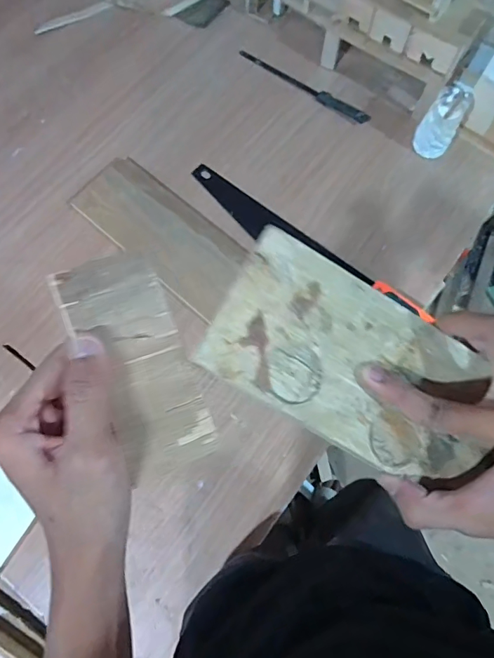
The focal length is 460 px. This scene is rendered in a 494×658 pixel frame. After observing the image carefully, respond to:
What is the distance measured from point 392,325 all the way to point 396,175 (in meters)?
0.651

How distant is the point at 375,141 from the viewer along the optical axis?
0.856 meters

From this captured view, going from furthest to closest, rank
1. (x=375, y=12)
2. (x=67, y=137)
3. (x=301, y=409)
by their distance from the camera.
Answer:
(x=67, y=137) → (x=375, y=12) → (x=301, y=409)

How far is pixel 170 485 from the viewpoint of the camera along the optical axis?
27.09 inches

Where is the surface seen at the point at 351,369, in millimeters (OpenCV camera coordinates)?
(62, 24, 273)

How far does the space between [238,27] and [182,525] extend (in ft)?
3.124

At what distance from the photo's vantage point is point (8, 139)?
0.867 m

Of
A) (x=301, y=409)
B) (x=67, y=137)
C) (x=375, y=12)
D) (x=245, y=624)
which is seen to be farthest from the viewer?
(x=67, y=137)

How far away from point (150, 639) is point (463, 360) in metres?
0.581

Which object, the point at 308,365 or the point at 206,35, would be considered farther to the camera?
the point at 206,35

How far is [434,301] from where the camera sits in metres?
1.556

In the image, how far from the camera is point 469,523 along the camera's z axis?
9.80 inches

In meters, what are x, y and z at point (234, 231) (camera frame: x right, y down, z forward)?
(-0.023, -0.172, 0.810)

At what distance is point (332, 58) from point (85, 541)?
940 millimetres

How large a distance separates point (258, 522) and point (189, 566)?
0.114 meters

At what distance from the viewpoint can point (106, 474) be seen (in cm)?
22.4

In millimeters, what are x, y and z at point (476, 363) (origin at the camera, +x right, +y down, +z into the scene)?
(144, 22, 287)

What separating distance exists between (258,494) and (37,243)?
0.574 meters

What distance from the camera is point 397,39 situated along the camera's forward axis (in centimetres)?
79.8

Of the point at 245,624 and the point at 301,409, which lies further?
the point at 245,624

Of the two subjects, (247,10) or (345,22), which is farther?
(247,10)

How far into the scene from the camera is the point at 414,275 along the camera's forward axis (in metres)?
0.779

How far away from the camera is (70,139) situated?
2.896 ft
